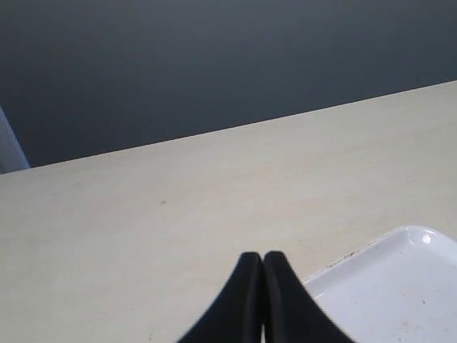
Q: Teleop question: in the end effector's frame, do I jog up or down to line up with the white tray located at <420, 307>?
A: It's down in the gripper's frame.
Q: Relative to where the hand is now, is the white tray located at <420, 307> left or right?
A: Right, that's it.
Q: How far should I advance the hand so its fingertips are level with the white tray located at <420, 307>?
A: 6.7 inches or so.
